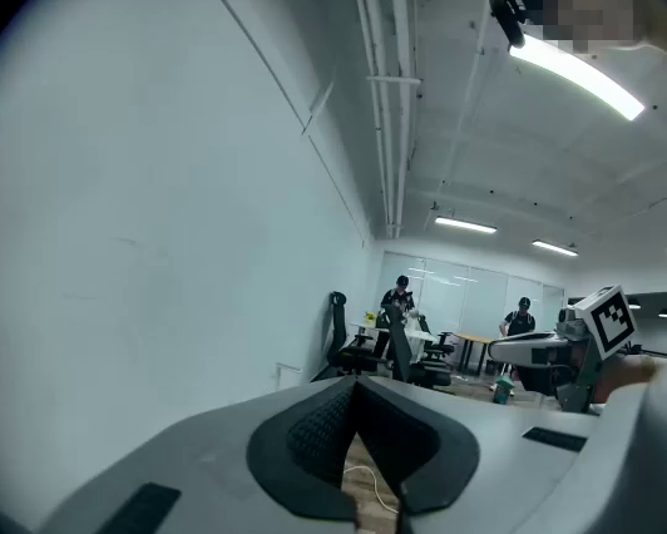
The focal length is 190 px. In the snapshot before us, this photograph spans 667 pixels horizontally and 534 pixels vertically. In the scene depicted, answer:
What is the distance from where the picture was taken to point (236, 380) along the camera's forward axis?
87.9 centimetres

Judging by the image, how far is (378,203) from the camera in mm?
4111

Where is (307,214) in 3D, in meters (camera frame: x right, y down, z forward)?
(-0.195, -0.392, 1.421)

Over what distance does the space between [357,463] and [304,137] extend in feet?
7.541

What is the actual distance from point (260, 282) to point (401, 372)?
43.28 inches

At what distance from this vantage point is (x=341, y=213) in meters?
2.097

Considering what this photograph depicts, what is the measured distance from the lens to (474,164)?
2540mm

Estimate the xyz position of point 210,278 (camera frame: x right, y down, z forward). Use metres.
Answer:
(-0.512, 0.041, 0.724)

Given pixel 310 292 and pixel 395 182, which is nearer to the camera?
pixel 310 292

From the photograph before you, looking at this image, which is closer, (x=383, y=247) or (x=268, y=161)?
(x=268, y=161)

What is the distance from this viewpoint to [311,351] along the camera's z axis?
1.851 meters

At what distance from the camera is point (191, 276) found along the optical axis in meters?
0.639

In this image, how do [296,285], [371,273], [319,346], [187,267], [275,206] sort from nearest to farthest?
[187,267]
[275,206]
[296,285]
[319,346]
[371,273]

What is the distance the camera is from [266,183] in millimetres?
948

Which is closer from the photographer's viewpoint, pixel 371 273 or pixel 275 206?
pixel 275 206

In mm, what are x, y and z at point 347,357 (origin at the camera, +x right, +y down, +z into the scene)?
(149, 1005, 1948)

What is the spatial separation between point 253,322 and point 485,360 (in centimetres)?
443.5

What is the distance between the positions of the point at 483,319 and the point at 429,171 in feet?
11.409

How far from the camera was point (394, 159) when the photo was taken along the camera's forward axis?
7.126ft

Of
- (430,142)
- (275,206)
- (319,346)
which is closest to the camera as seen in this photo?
(275,206)

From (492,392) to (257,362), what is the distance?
3.308 metres

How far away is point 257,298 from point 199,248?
1.477 feet

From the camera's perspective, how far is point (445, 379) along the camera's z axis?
140.0 centimetres
